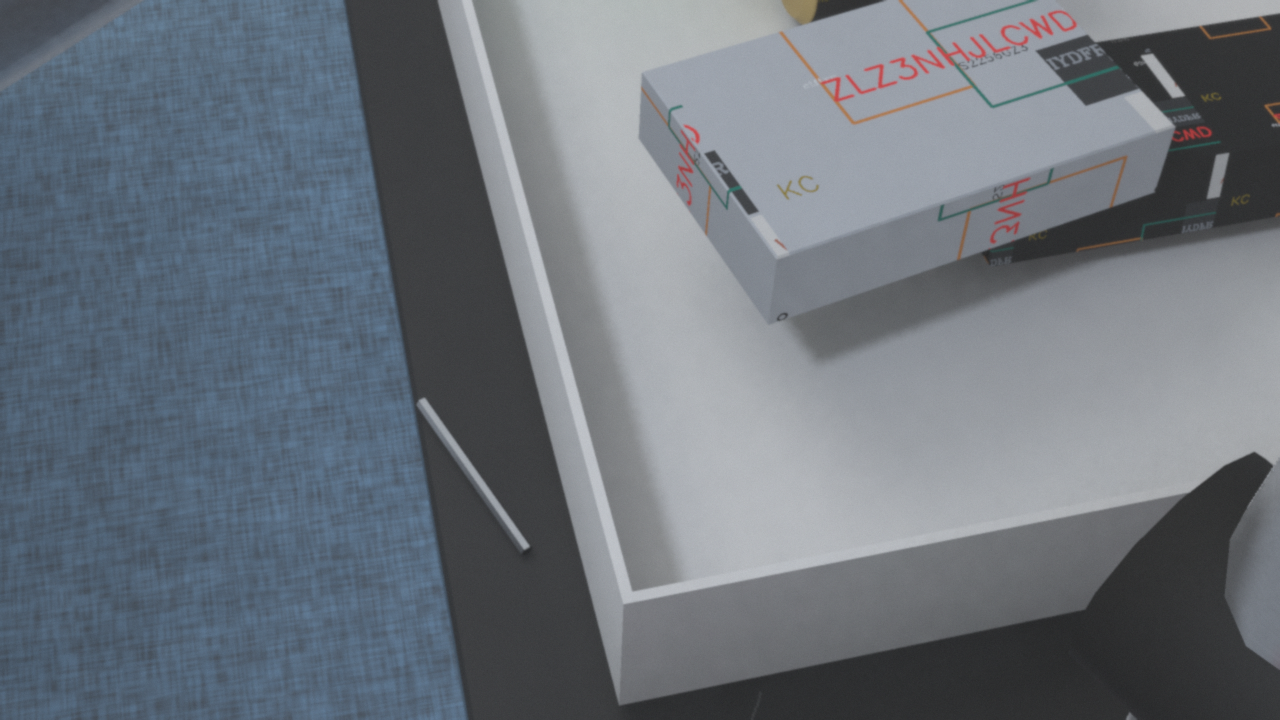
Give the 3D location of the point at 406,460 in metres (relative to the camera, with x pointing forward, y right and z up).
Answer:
(1.748, -0.204, -0.088)

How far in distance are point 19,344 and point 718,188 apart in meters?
1.212

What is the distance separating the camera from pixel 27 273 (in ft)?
6.099

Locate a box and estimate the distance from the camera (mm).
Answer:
[896,142], 766 mm

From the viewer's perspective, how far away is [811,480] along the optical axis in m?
0.787

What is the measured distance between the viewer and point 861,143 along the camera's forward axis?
2.511ft

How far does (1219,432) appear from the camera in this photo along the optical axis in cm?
80.6

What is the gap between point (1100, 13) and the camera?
3.109 feet

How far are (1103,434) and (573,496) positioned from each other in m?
0.218

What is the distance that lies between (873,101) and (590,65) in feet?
0.595

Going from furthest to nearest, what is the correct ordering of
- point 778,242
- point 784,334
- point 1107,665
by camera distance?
point 784,334
point 778,242
point 1107,665

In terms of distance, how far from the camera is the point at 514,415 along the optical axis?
80.5 centimetres

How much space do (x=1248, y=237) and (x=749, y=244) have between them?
256mm

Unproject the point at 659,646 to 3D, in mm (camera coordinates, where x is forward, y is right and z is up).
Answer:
(701, 7, -100)

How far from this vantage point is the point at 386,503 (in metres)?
1.721

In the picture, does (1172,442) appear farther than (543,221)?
No

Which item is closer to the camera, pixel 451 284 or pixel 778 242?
pixel 778 242

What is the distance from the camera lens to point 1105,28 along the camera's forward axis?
3.090 ft
